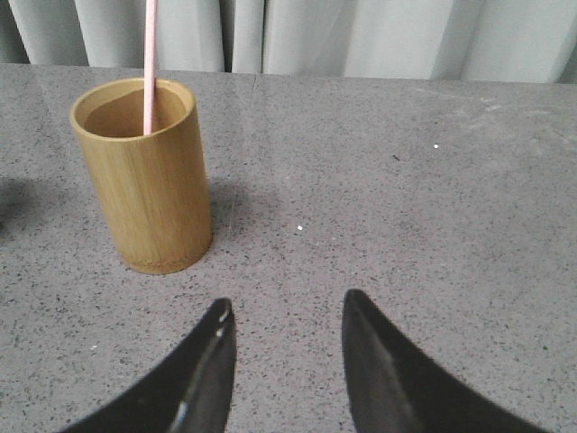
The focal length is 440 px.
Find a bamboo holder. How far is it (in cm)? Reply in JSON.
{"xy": [149, 178], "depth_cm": 28.5}
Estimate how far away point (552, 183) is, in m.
0.454
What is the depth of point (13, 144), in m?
0.477
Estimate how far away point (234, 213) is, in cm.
40.8
